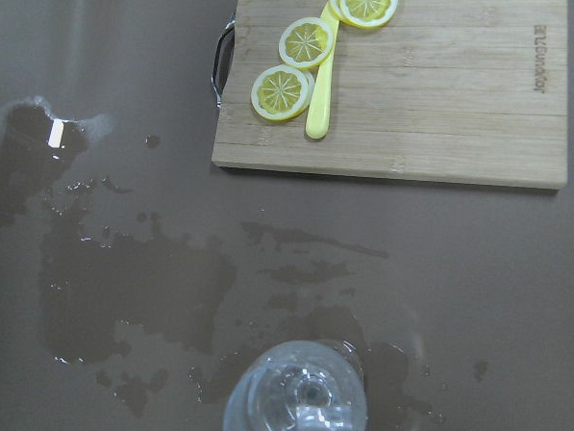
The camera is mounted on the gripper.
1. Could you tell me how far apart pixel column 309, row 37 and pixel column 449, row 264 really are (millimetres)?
262 millimetres
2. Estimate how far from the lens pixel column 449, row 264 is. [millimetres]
402 millimetres
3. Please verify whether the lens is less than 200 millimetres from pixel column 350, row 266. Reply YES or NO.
NO
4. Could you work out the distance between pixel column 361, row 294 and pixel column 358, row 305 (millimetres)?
10 millimetres
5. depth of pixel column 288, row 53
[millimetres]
454 millimetres
